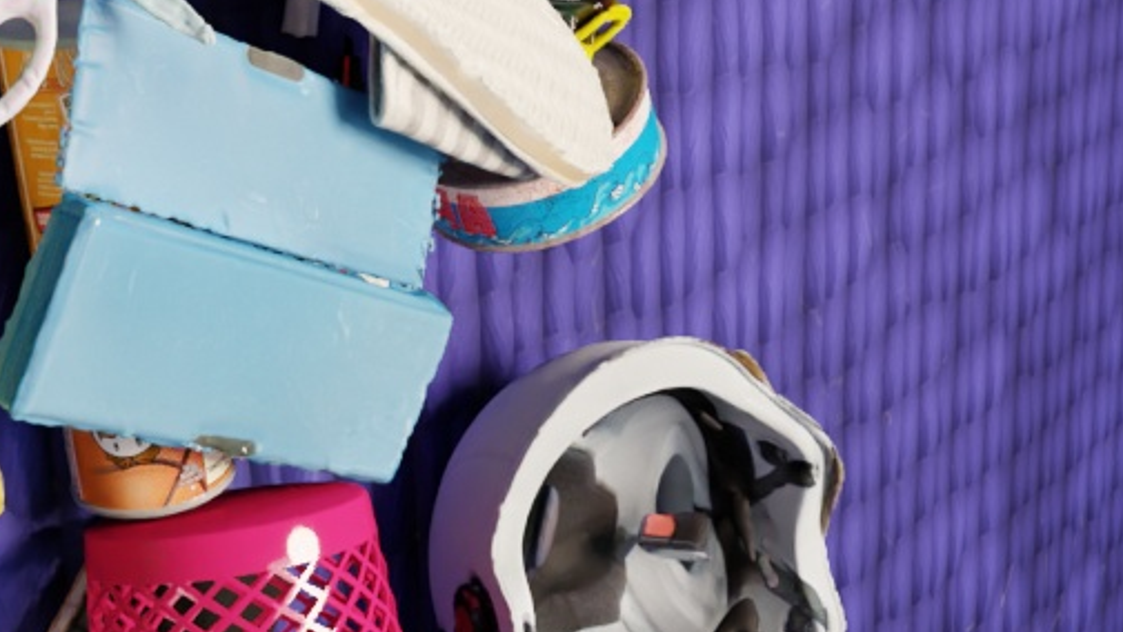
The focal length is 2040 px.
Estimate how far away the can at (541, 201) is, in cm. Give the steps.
Endpoints: (440, 234), (651, 74)
Actual size: about 13.6 cm
Apparent size = sqrt((651 - 440)^2 + (234 - 74)^2) = 265 px
Depth = focal length * actual size / apparent size = 2040 * 13.6 / 265 = 104.7 cm
